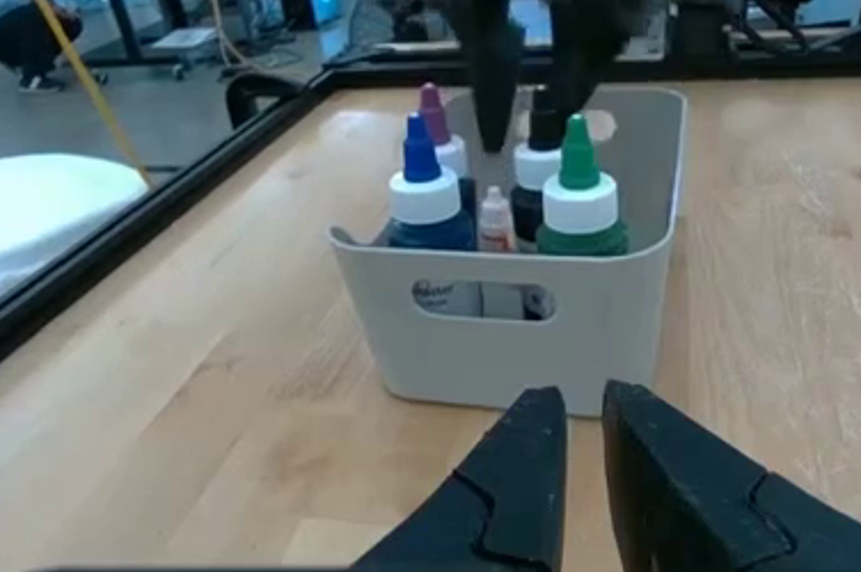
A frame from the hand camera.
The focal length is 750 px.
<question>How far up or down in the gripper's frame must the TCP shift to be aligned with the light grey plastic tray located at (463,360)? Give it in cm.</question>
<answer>down by 8.1 centimetres</answer>
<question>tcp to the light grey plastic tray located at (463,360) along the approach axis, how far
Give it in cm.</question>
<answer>17.5 centimetres</answer>
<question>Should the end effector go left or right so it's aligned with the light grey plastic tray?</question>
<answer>left</answer>
